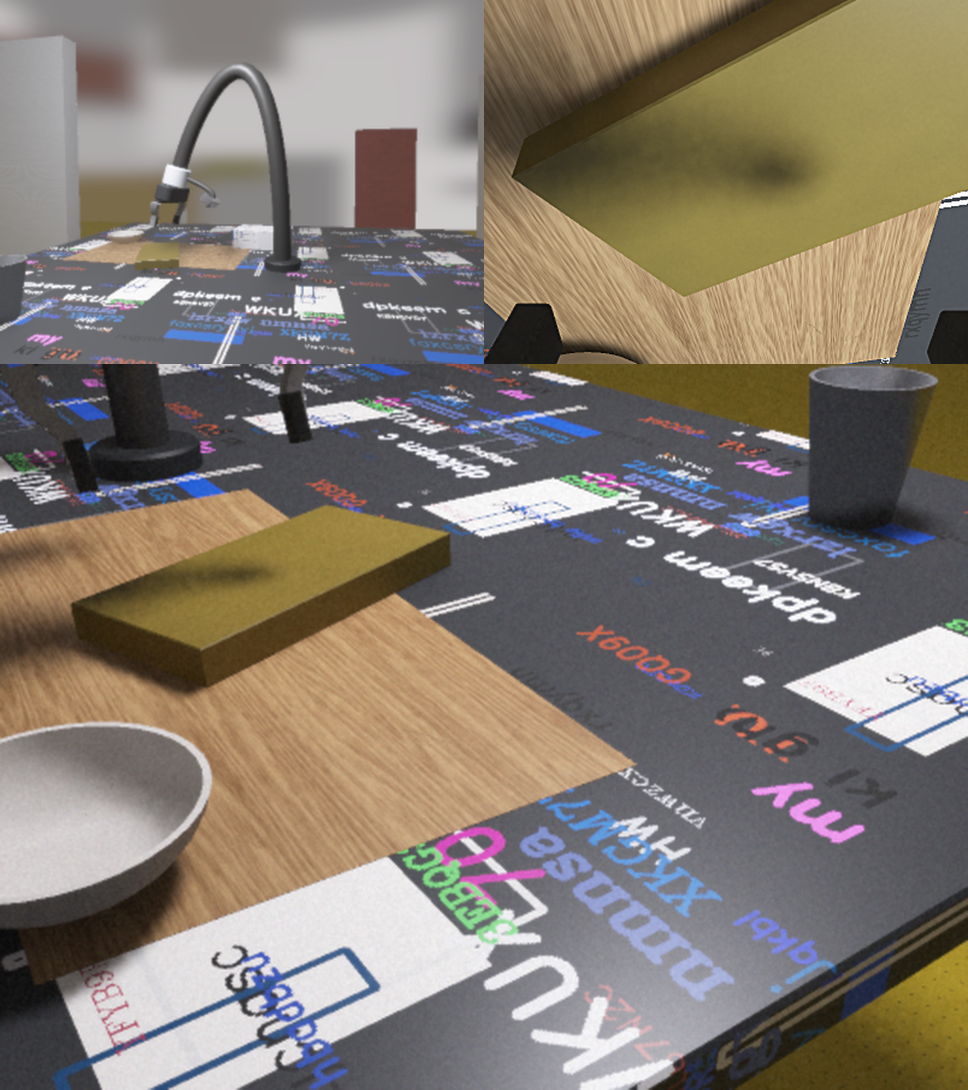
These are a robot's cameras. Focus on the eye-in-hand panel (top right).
What's the z-distance of the box at <854, 95> from the camera? Measure in centimeters. Return JSON.
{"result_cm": 15.7}

How far would I have to move to get from the box at <854, 95> to the spot at pixel <766, 244> in a straight line? Measure in centimeters. Return JSON.
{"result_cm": 8.5}

Distance, the spot at pixel <512, 65> to the spot at pixel <869, 18>? Measure in centimeters. Return JSON.
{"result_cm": 11.7}

The spot at pixel <869, 18> vs the spot at pixel <803, 344>, which is nearer the lens? Return JSON.
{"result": "spot at pixel <869, 18>"}

